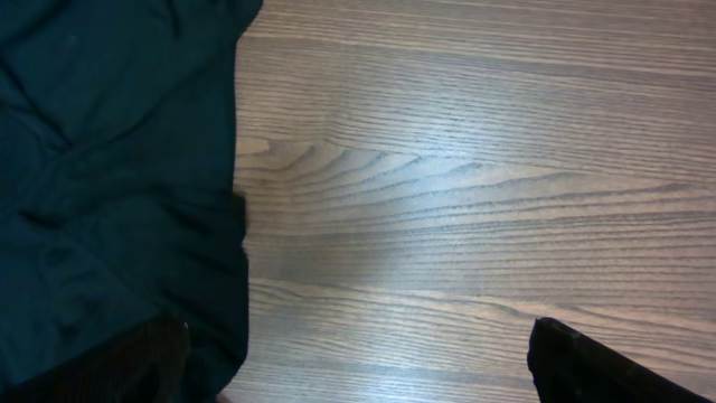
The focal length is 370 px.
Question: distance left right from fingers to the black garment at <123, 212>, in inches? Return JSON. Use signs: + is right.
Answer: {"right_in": -7.7}

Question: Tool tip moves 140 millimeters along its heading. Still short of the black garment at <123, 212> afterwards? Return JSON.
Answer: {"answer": true}

